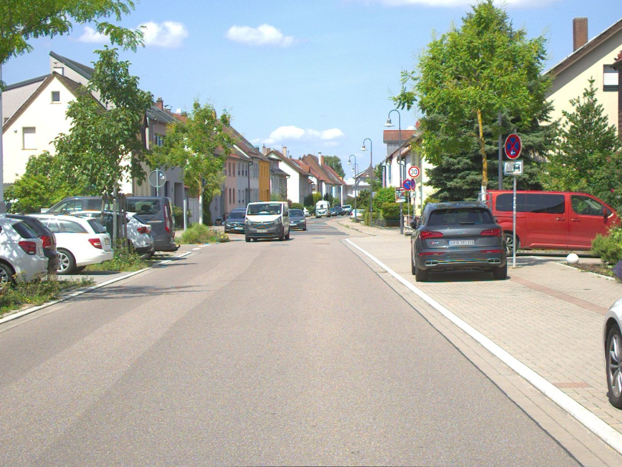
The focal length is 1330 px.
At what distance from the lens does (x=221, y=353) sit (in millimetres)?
14169

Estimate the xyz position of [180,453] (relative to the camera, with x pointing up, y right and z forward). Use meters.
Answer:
(-1.37, -0.81, 8.34)

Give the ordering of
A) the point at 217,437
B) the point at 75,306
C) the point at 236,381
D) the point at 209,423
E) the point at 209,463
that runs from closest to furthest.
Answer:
the point at 209,463 < the point at 217,437 < the point at 209,423 < the point at 236,381 < the point at 75,306

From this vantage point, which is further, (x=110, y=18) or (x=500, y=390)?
(x=110, y=18)

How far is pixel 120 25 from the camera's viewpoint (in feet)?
78.2

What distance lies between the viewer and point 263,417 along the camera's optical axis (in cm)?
985

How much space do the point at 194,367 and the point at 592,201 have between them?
2603 cm

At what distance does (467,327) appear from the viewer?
17330 mm

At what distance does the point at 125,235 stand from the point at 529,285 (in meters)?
14.0

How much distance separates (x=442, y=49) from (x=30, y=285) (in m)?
14.0

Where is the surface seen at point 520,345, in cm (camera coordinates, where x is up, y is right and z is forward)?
(-125, 236, 1496)

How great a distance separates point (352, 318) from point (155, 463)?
35.1 feet

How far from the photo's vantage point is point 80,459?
8.22 m

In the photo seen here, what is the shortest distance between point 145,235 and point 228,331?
22.6m

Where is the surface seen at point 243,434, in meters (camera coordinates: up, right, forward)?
(-1.36, -0.46, 9.08)

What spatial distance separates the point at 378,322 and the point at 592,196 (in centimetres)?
2083

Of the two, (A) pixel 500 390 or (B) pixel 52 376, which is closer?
(A) pixel 500 390

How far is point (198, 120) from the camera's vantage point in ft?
217

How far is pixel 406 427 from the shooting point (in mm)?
9394

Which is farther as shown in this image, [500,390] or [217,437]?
[500,390]

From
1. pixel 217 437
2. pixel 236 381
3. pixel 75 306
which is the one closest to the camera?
pixel 217 437

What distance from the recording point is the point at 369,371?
12.7m

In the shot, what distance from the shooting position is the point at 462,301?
21883 millimetres
